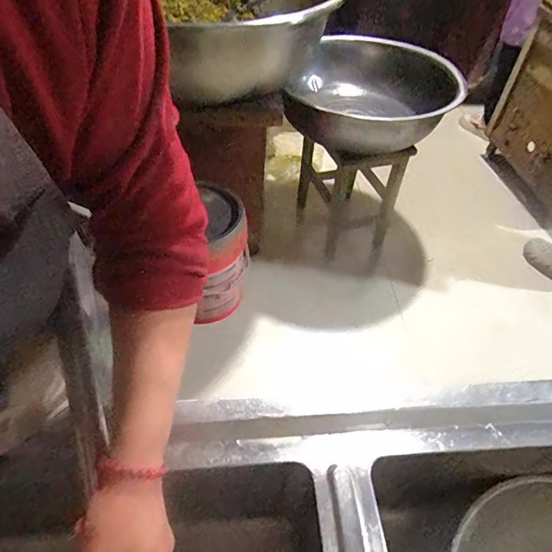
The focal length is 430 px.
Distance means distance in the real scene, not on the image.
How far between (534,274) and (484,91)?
4.135 feet

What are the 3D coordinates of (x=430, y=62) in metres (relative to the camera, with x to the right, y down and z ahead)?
(0.545, -0.752, 1.515)

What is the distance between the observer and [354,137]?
1497 mm

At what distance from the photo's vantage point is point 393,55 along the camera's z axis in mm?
1579

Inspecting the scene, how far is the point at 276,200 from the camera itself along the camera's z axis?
2.19m

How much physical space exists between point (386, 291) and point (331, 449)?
126.1 cm

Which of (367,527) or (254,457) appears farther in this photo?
(254,457)

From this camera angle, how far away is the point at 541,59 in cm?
192.9

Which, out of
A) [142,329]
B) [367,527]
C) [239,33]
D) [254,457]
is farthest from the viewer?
[239,33]

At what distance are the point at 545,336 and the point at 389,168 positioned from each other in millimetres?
788

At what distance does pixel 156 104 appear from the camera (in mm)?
273

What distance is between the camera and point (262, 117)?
1.27m

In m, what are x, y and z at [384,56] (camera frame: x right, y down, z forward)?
(0.399, -0.808, 1.578)

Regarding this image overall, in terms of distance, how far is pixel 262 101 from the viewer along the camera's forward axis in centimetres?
124.0

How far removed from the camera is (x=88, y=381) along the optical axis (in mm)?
367

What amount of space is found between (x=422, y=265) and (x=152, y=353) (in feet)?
4.96

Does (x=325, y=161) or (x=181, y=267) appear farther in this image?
(x=325, y=161)

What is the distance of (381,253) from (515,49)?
1.31m

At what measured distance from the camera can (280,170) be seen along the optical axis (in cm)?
216.3

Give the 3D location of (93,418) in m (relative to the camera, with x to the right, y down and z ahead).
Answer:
(-0.153, 0.119, 0.360)

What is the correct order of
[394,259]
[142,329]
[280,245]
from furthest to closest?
[280,245]
[394,259]
[142,329]

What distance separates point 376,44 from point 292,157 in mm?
651

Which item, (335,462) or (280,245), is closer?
(335,462)
